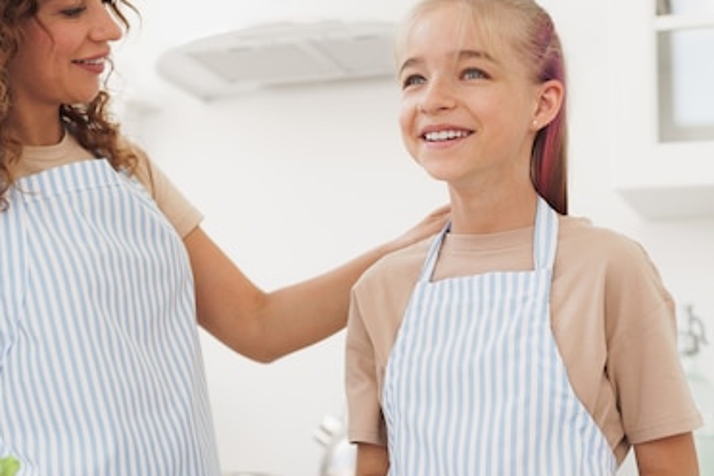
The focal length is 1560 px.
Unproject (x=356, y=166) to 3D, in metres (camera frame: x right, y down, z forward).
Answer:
(0.00, -0.13, 2.88)

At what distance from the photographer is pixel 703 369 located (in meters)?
2.62

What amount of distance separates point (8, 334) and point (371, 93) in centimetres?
140

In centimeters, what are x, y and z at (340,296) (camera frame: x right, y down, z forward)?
(-2, 7, 183)

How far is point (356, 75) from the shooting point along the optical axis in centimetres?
287

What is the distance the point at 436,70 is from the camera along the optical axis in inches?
61.6

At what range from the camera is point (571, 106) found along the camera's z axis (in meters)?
2.75

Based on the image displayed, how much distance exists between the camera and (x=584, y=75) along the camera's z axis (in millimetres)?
2774

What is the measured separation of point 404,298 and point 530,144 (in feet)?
0.69

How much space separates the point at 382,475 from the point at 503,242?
265 millimetres

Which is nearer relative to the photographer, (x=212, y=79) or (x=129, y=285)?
(x=129, y=285)

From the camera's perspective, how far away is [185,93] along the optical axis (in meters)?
2.98

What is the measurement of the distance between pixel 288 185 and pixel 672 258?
2.36 feet

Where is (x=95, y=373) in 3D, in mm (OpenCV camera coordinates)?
(-268, 138, 1579)

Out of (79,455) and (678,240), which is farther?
(678,240)

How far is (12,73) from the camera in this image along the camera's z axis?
168cm

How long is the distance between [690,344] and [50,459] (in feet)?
4.39

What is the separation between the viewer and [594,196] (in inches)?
108

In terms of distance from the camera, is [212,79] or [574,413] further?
[212,79]

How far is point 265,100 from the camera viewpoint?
2.95m

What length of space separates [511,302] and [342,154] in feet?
4.67
